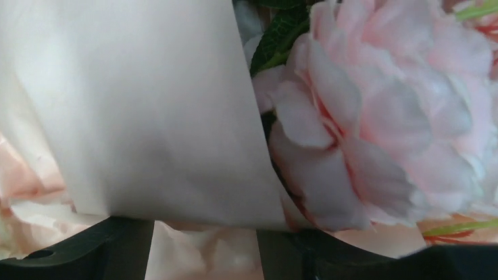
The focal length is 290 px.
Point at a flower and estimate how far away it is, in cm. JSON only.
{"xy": [382, 140], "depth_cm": 8.5}
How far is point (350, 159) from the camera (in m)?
0.089
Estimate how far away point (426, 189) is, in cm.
8.4
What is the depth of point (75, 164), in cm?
11.5
